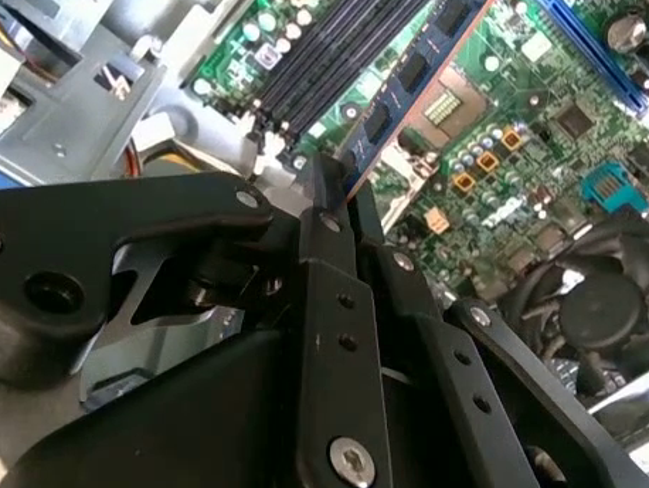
| line length the surface at x=360, y=467 to the surface at x=417, y=115 | 28 cm |
| distance from the surface at x=459, y=65 to the surface at x=441, y=128 | 4 cm |
| distance from camera to the surface at x=417, y=115 | 32 cm |
| measured depth of the surface at x=360, y=467 | 7 cm |
| depth reading for the surface at x=441, y=128 | 32 cm |
| nearer to lens (the surface at x=459, y=65 / the surface at x=206, y=231) | the surface at x=206, y=231 |
